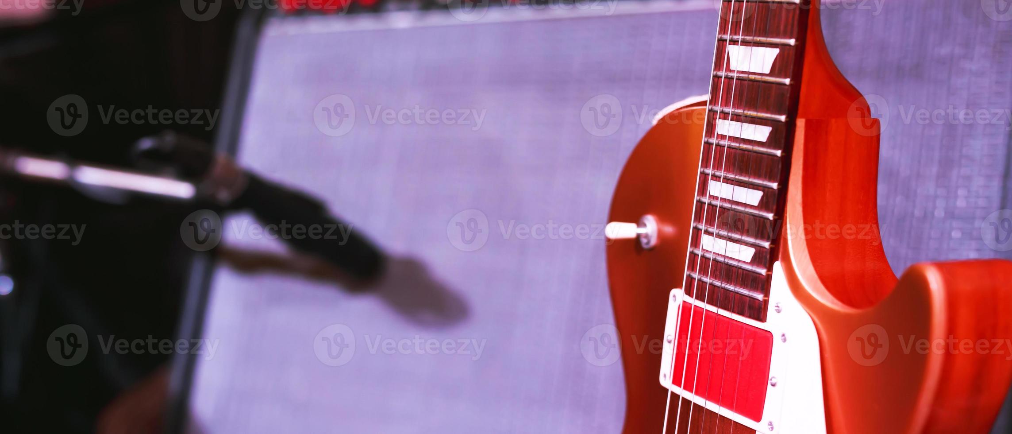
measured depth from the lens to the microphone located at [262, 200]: 20.1in
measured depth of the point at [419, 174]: 21.3in
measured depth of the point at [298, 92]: 23.5in
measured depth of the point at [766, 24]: 11.7in
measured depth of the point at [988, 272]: 9.9in
